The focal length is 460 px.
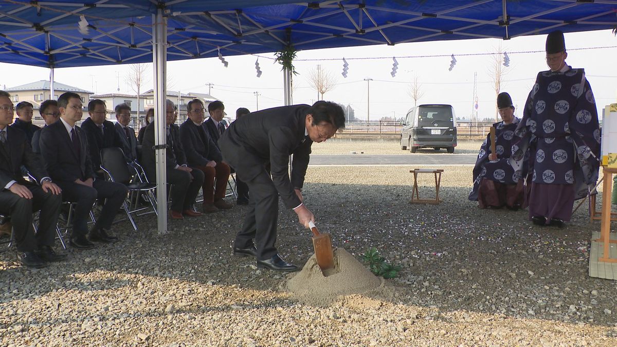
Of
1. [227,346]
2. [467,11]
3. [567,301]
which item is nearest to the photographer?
[227,346]

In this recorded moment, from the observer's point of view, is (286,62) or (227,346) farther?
(286,62)

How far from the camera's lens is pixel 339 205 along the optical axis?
21.3 ft

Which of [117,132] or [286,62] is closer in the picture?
[117,132]

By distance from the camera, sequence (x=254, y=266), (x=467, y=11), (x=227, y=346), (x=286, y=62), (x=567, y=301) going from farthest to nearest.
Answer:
(x=286, y=62), (x=467, y=11), (x=254, y=266), (x=567, y=301), (x=227, y=346)

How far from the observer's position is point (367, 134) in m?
28.1

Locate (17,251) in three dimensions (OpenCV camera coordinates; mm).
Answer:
(-2500, 666, 3990)

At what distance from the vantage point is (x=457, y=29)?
6453 mm

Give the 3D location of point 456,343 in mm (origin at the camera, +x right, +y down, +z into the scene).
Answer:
(791, 908, 2486)

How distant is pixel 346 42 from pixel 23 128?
15.4 ft

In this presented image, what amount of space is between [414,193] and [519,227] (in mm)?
2627

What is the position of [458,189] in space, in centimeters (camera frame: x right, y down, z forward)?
(259, 27, 801)

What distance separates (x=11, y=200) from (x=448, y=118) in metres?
15.4

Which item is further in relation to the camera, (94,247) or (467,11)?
(467,11)

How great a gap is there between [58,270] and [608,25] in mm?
6769

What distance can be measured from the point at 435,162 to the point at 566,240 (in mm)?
8776

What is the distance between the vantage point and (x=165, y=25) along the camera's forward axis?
15.7 ft

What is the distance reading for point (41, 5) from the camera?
5.06m

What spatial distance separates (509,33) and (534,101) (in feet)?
6.26

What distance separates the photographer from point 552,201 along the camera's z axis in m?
4.95

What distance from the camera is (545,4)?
18.0ft

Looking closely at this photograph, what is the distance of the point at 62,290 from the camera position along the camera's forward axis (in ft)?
10.7

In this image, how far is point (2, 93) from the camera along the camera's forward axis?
12.1 feet
